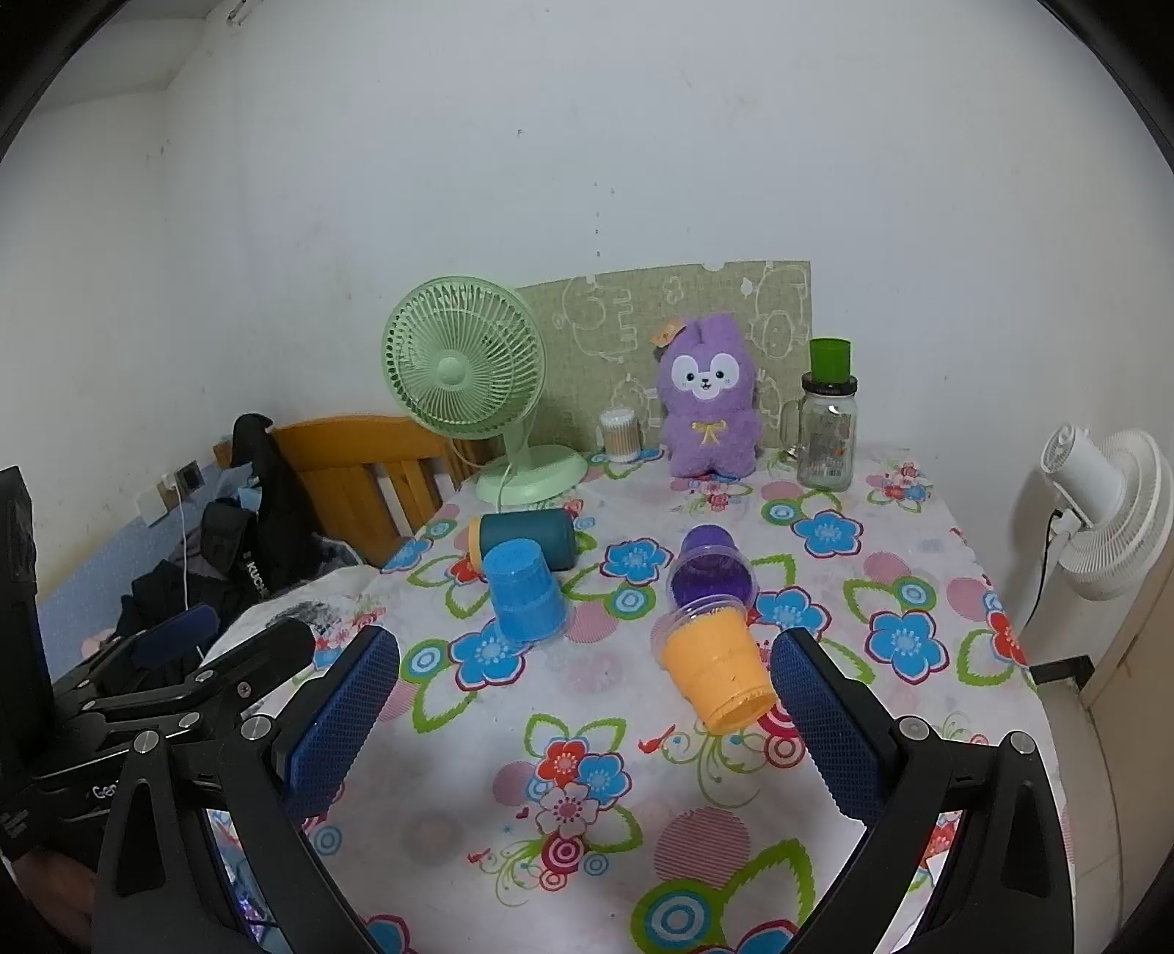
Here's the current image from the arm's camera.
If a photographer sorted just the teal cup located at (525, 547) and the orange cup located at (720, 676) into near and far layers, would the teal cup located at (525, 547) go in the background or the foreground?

the background

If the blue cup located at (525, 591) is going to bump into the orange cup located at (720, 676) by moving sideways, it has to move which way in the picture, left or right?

right

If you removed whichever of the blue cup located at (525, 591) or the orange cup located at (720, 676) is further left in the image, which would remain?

the orange cup

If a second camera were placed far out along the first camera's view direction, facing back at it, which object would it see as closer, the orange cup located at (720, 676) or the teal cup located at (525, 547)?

the teal cup

